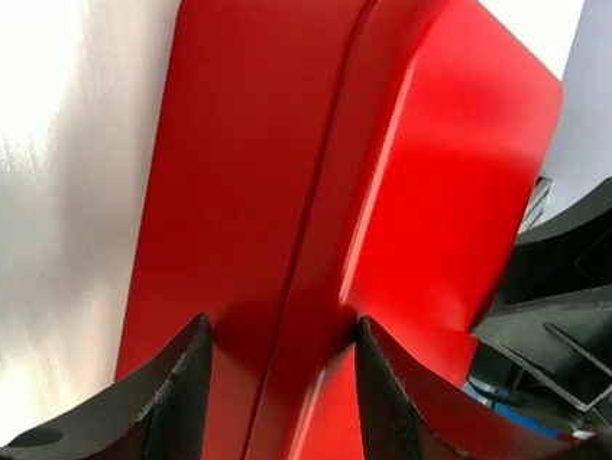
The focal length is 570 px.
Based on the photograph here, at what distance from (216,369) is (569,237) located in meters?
0.207

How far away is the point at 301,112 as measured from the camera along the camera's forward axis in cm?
13.2

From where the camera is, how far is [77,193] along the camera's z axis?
0.459 feet

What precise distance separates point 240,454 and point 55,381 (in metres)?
0.055

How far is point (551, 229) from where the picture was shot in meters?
0.292

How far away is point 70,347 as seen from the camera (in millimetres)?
154

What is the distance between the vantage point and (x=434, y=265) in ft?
0.587

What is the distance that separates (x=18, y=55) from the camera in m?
0.117

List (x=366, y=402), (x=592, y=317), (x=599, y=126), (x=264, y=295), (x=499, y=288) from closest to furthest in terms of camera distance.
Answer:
(x=366, y=402), (x=264, y=295), (x=592, y=317), (x=499, y=288), (x=599, y=126)

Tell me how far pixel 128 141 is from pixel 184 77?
0.022 m

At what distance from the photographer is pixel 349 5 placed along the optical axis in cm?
12.5

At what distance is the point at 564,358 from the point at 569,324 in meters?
0.019

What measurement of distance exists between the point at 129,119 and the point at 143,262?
0.134 feet

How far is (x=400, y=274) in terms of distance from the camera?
157mm

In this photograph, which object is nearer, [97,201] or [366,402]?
[366,402]

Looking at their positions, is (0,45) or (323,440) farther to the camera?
(323,440)

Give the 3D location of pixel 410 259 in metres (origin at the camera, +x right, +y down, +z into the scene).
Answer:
(0.029, 0.008, 0.160)

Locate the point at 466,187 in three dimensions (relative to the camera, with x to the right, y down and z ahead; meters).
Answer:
(0.050, -0.013, 0.180)

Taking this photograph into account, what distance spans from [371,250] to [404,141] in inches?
1.05

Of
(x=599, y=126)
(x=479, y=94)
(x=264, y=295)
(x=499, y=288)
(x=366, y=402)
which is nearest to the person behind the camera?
(x=366, y=402)

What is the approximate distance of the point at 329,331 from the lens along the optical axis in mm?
136

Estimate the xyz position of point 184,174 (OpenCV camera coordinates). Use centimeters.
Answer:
(-3.2, -1.5, 15.1)

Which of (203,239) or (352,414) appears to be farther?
(352,414)
